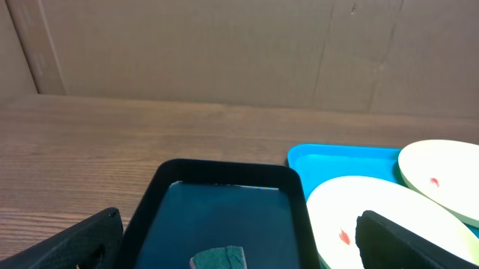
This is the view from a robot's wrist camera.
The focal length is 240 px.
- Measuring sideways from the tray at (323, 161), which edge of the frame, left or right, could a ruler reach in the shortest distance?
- right
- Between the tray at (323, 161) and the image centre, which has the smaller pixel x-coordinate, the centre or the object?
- the centre
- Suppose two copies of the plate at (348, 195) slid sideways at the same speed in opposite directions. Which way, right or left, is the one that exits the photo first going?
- right
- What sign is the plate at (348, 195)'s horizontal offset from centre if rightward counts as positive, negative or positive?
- positive
